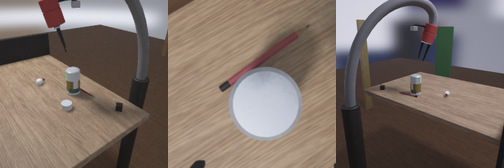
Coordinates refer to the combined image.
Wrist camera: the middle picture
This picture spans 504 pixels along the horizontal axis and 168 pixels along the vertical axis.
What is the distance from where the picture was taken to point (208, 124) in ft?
1.230

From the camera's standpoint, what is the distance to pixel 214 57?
14.79 inches

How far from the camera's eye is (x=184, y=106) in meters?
0.375

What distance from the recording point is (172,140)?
0.375m
